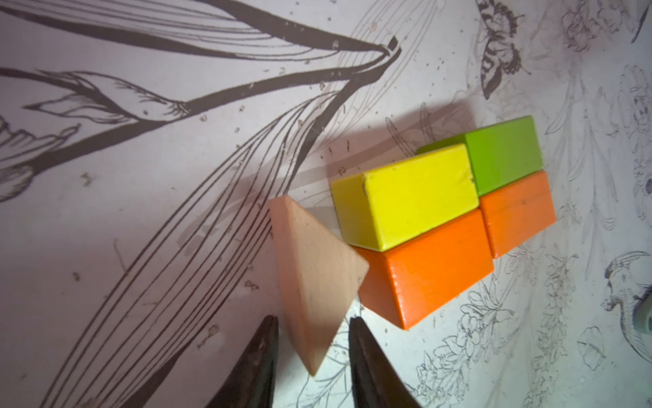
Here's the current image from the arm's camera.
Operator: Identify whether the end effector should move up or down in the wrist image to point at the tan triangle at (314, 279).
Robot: up
